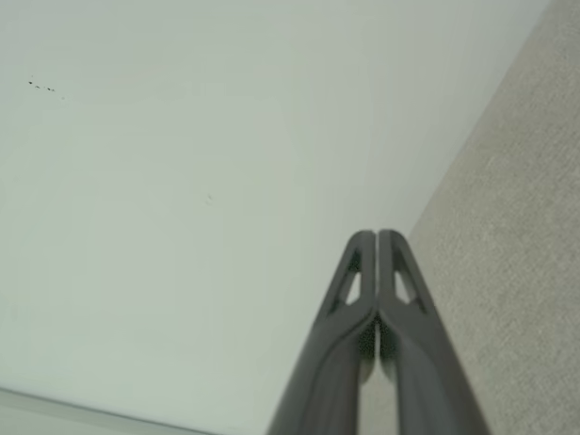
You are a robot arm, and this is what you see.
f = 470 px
- closest to lens, the spot at pixel column 279, row 216 or the spot at pixel column 203, row 291: The spot at pixel column 279, row 216
- deeper object, the spot at pixel column 226, row 362 vs the spot at pixel column 242, row 267: The spot at pixel column 226, row 362
- greater camera distance (the spot at pixel column 149, row 109, the spot at pixel column 204, row 385): The spot at pixel column 204, row 385
- the spot at pixel column 203, row 291–the spot at pixel column 187, row 387 distance: 29.1cm
- Distance (the spot at pixel column 204, row 385, the spot at pixel column 242, row 267): 35.1cm
- depth at the spot at pixel column 187, row 387: 102.2cm
